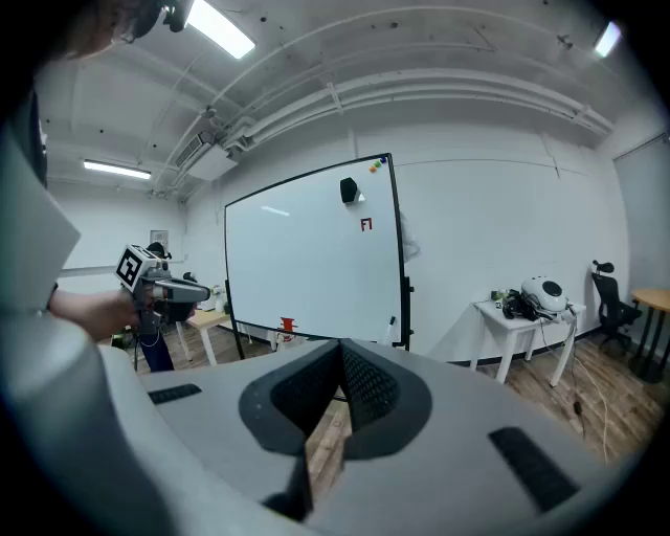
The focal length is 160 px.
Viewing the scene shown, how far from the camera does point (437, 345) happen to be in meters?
1.372

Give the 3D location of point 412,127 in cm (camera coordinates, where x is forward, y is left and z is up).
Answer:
(133.5, -84.2, 153.7)

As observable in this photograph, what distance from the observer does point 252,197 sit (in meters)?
0.949

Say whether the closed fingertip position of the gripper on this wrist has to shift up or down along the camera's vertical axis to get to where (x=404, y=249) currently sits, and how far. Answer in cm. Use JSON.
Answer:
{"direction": "up", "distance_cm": 12.0}

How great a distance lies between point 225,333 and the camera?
2.594 metres

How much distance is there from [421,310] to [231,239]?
5.846ft

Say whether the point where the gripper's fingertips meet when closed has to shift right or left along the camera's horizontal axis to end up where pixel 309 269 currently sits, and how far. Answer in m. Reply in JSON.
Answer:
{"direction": "left", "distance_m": 0.141}

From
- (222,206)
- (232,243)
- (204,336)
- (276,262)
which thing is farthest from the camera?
(222,206)

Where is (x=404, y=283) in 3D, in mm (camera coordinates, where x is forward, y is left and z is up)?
(652, -290, -81)

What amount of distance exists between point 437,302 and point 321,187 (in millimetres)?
1430

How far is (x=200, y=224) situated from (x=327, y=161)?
10.156 ft

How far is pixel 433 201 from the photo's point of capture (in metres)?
1.339

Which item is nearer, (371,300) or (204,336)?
(371,300)

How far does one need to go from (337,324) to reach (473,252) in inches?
56.25

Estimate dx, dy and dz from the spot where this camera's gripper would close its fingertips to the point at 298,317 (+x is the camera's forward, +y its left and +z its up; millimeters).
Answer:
(754, 214, -251)

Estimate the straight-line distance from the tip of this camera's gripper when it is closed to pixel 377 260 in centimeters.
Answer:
62.1

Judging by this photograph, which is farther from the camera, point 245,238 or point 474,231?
point 474,231

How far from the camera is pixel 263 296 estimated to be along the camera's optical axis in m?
0.951

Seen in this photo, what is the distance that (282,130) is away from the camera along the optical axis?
148.9cm

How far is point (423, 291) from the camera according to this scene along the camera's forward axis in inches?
55.73

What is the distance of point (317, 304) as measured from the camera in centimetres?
81.3

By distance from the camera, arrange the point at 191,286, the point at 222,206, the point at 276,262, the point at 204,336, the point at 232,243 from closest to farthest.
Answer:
the point at 191,286 → the point at 276,262 → the point at 232,243 → the point at 204,336 → the point at 222,206

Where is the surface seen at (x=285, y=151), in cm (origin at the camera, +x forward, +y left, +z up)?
(192.0, 75.0, 162.4)

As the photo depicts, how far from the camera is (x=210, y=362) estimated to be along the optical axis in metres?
1.182

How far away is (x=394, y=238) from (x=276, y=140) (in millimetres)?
2509

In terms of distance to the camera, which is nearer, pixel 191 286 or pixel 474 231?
pixel 191 286

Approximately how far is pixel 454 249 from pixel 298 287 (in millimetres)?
1421
